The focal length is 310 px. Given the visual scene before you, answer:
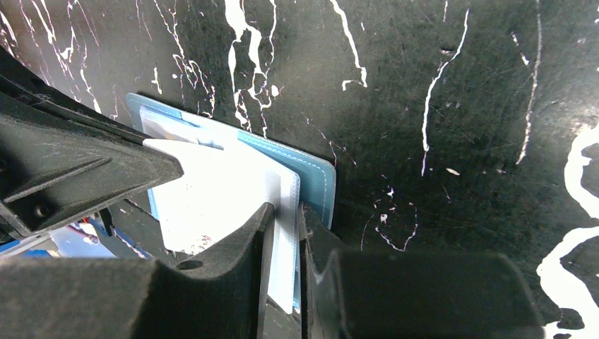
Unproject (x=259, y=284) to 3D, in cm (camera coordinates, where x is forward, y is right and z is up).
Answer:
(9.3, -1.2, -3.4)

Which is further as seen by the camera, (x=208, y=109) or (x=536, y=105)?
(x=208, y=109)

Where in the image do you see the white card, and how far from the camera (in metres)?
[212,191], 0.173 metres

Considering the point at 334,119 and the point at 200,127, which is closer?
the point at 334,119

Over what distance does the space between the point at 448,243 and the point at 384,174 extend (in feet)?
0.119

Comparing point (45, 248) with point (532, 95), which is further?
point (45, 248)

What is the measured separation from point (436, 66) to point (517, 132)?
31 mm

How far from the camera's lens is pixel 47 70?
275mm

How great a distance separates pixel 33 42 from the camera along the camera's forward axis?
0.265m

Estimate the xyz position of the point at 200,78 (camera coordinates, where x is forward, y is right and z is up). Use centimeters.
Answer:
(16.1, -5.3, 5.0)

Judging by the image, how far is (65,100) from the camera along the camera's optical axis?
160mm

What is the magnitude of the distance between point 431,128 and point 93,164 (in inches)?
6.27

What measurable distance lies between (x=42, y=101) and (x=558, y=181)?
0.217 metres

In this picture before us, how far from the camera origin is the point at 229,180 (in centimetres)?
16.1

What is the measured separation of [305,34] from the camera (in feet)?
0.381

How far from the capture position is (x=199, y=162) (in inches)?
6.55

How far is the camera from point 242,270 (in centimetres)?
7.0

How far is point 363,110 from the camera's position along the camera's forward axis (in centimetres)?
11.6
